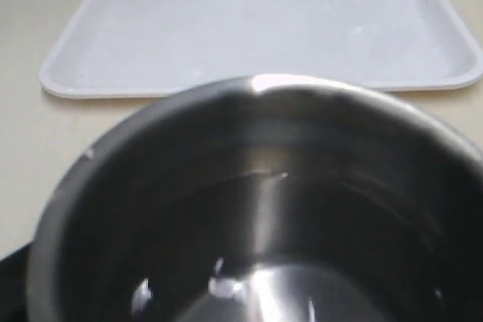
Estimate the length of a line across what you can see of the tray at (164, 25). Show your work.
Physical span ≈ 26.2 cm
Edges: (65, 28), (460, 19)
Span in the image = √((460 − 65)² + (28 − 19)²) = 395 px
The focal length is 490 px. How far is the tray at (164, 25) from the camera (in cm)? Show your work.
Depth = focal length × physical span ÷ span in the image = 490 × 26.2 ÷ 395 = 32.5 cm
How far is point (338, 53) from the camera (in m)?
0.319
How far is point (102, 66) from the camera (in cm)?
31.1
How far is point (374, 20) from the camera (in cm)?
35.4
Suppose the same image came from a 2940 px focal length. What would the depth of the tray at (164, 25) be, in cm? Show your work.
Depth = focal length × physical span ÷ span in the image = 2940 × 26.2 ÷ 395 = 195.0 cm
